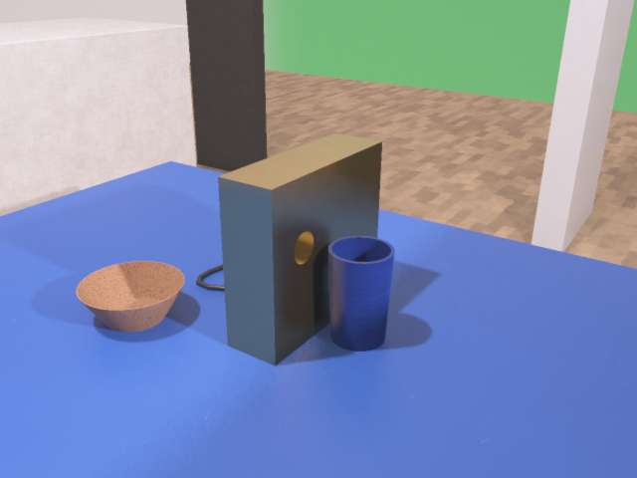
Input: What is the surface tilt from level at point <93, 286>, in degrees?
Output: About 60 degrees.
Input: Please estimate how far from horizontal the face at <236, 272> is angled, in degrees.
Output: About 90 degrees.
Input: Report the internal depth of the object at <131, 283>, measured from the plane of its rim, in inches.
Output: About 1.4 in.
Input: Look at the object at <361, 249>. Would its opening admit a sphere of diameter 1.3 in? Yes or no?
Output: Yes.
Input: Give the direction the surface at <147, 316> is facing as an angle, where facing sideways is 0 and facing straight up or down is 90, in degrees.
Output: About 31 degrees.
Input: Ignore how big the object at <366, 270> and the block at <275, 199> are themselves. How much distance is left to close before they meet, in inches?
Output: About 0.2 in.
